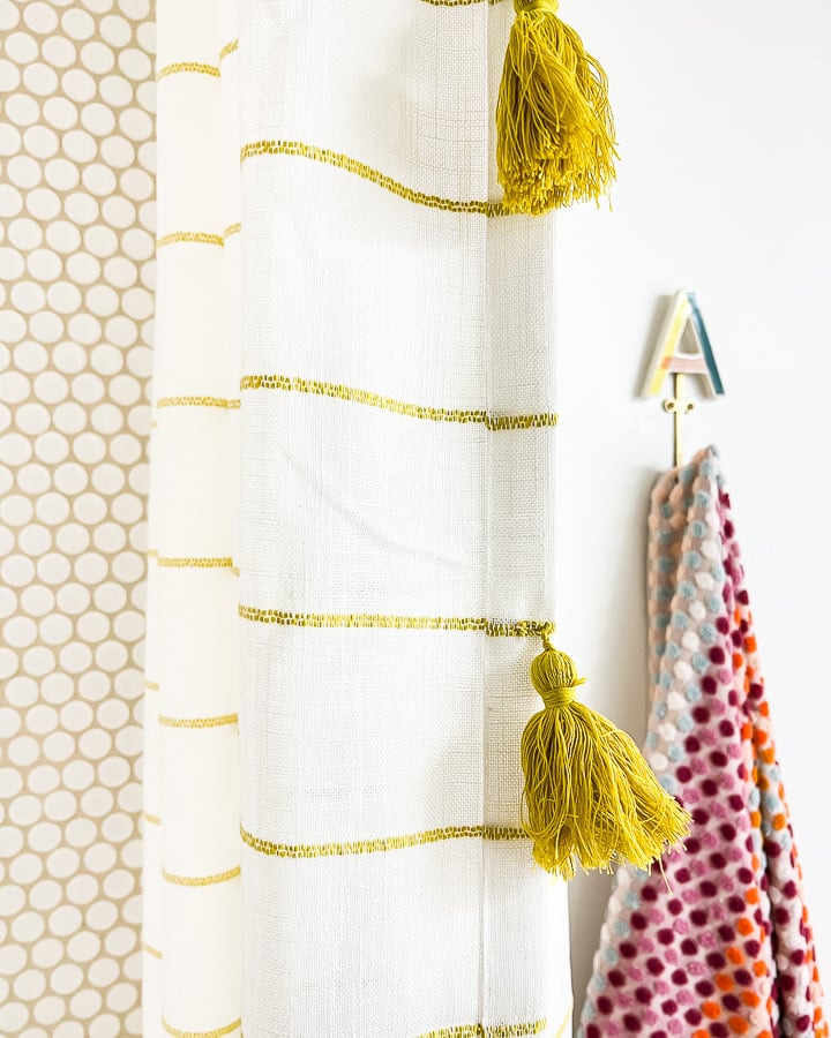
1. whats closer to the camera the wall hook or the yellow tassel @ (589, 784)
yellow tassel
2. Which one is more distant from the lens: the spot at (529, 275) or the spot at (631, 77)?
spot at (631, 77)
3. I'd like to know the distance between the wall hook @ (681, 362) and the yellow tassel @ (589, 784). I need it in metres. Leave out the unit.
0.332
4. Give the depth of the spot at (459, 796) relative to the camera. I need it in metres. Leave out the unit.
0.636
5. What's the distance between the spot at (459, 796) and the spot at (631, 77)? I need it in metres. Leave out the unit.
0.456
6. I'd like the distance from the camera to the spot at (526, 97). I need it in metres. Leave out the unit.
0.606
